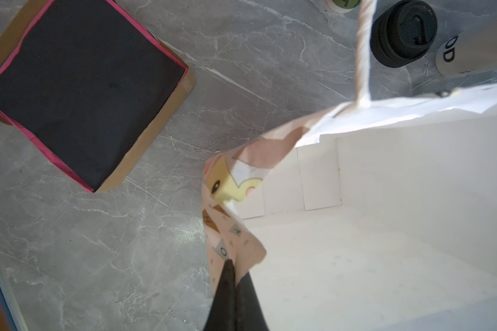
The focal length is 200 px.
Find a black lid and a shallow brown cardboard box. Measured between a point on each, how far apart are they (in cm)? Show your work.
Black lid: at (405, 29), depth ≈ 30.4 cm
Shallow brown cardboard box: at (11, 37), depth ≈ 25.9 cm
Difference across the image ≈ 55.5 cm
Depth difference = 30.4 − 25.9 = 4.5 cm
Total distance = √(difference across the image² + depth difference²) = √(55.5² + 4.5²) = 55.7 cm
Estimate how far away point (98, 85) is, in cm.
27.4
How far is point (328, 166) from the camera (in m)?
0.331
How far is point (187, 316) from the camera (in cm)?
33.5
